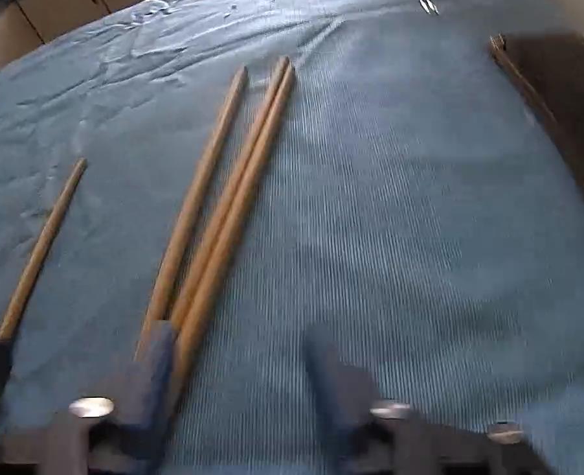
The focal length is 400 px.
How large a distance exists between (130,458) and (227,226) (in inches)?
4.65

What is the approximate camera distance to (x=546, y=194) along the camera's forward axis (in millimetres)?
152

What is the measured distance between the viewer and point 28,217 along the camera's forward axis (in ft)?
0.722

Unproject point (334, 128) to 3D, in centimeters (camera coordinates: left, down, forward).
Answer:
(-2.3, -5.7, 20.3)

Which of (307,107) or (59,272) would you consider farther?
(307,107)

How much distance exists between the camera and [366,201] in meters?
0.172

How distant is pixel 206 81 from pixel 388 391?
0.229m

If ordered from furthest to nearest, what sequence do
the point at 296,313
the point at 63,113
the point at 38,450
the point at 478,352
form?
the point at 63,113
the point at 296,313
the point at 478,352
the point at 38,450

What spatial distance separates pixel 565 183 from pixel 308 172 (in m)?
0.127

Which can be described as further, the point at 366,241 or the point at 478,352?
the point at 366,241

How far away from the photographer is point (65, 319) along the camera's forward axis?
168 millimetres

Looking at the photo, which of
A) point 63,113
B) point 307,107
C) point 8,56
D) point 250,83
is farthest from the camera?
point 8,56

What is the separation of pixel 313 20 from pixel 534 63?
0.172 meters

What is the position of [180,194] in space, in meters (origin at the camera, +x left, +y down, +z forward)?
(0.057, -0.022, 0.199)

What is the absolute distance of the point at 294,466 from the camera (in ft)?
0.378

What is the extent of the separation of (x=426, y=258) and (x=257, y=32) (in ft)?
0.768

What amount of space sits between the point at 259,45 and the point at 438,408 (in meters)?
0.263

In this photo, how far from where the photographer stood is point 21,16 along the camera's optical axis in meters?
1.151

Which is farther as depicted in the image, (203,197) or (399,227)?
(203,197)

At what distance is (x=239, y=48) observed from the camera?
27.8cm

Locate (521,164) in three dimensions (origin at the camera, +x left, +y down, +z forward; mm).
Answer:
(-111, -33, 164)

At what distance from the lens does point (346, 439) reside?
7.2 cm

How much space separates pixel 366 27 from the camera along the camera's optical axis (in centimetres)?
25.8
